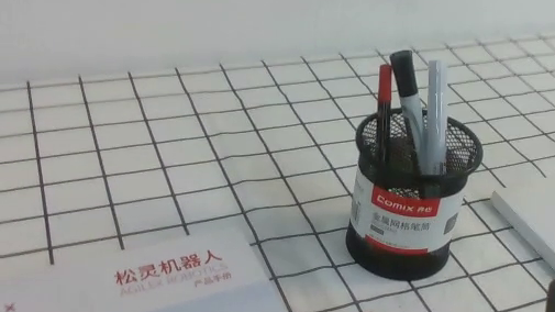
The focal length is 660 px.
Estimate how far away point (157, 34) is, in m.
0.693
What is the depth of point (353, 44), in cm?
80.1
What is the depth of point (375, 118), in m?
0.499
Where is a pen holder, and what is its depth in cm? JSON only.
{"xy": [403, 214], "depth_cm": 46.1}
